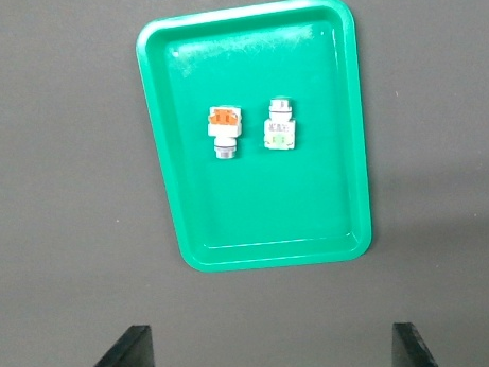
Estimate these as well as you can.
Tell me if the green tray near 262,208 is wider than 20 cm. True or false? True
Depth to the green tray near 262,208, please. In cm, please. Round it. 57
